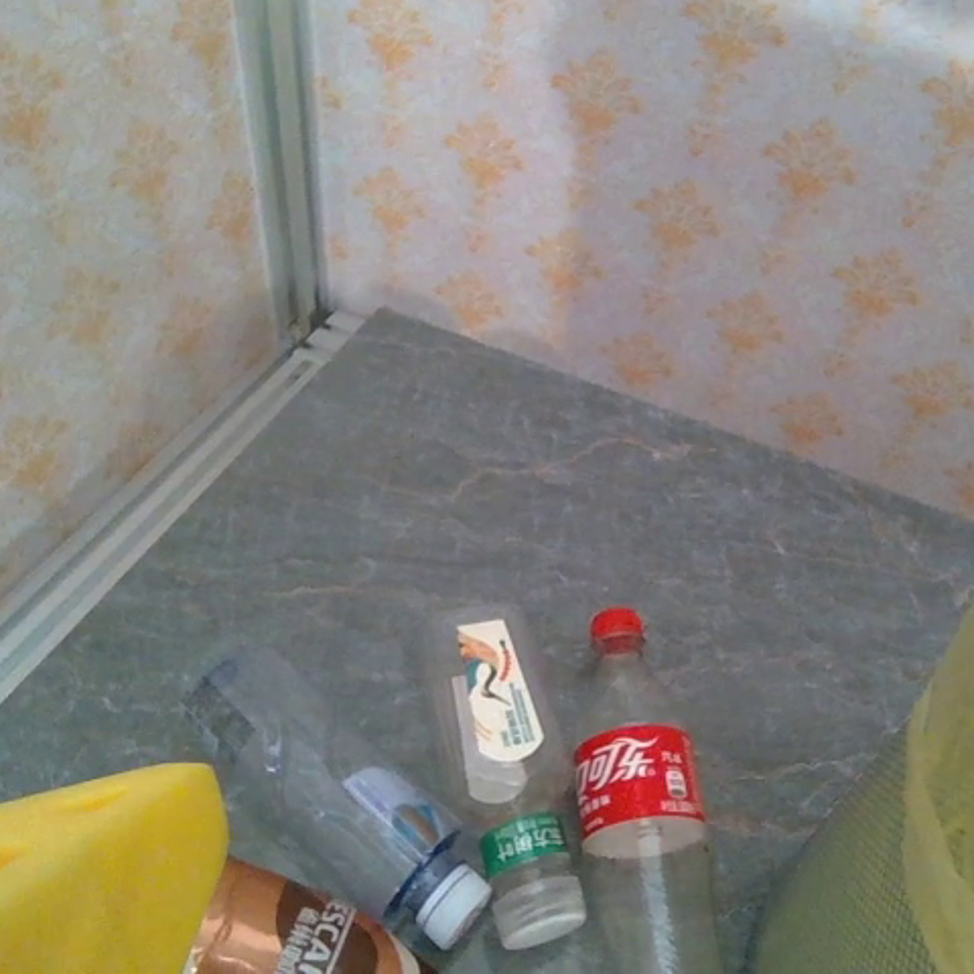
[request] From the camera's view, which of the two is not the leftmost: the brown-labelled bottle at pixel column 287, row 938 or the cola bottle at pixel column 638, row 782?
[reply] the cola bottle
[request] If you guide a person sharing the camera's view toward the cola bottle at pixel column 638, row 782 by clock directions, with 12 straight ahead, is it closer to 3 o'clock or 9 o'clock?
[reply] 3 o'clock
[request] After spinning the image half a turn, is the brown-labelled bottle at pixel column 287, row 938 on the right-hand side?
[reply] yes
